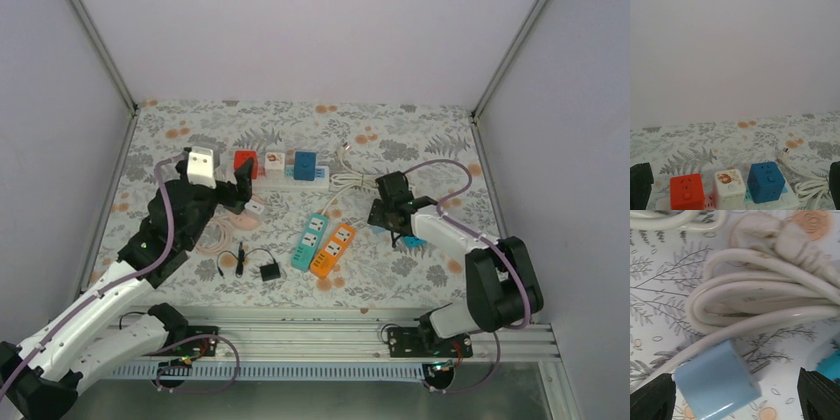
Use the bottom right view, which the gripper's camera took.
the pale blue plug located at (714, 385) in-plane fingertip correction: 14 mm to the left, 2 mm down
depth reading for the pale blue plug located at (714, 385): 97 mm
